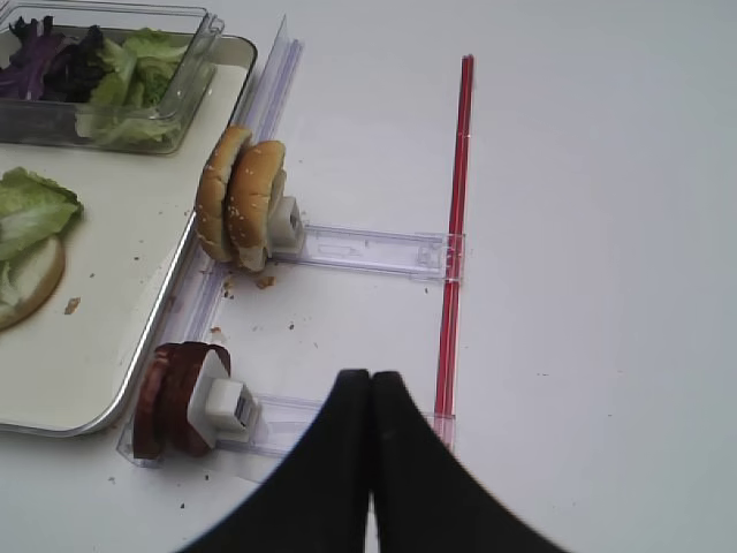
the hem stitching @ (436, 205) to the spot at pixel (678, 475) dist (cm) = not in this picture
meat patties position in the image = (173, 398)
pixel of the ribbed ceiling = not in the image
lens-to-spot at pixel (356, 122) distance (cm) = 47.1
